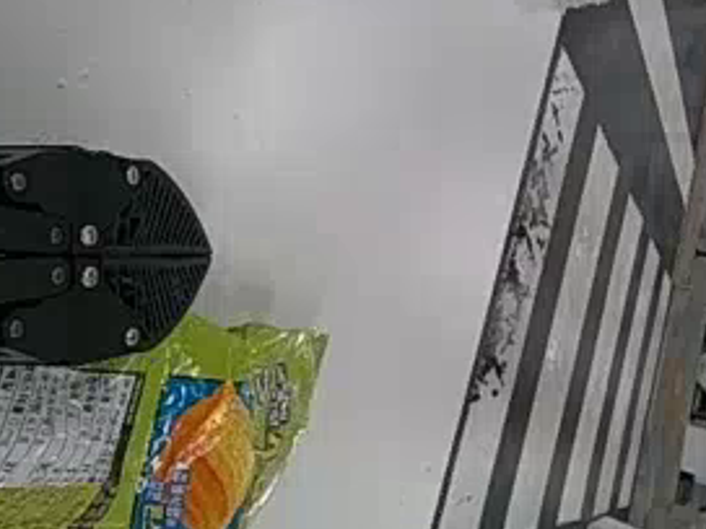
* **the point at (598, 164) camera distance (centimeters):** 316.5
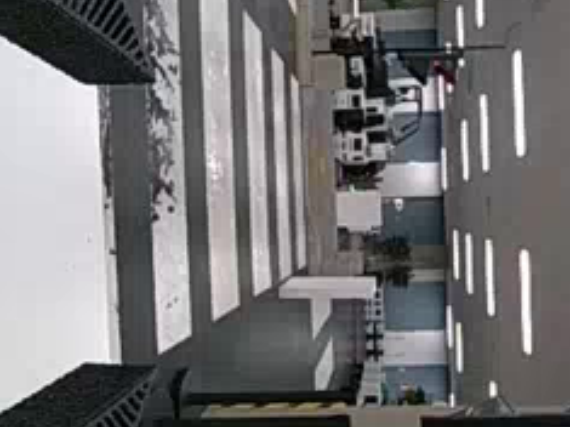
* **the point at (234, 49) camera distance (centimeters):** 389.6
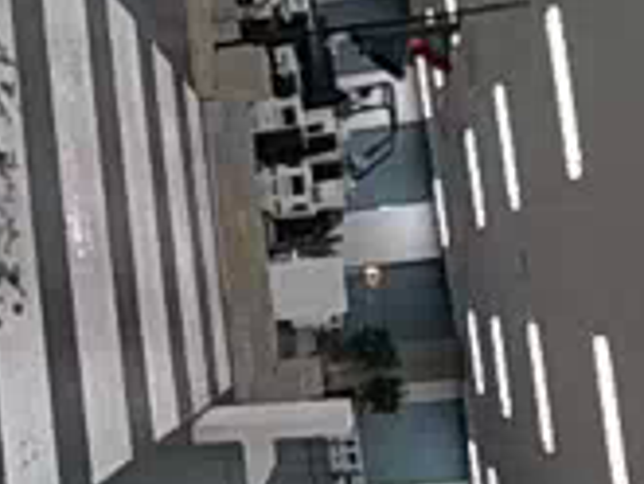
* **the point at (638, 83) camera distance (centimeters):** 505.3
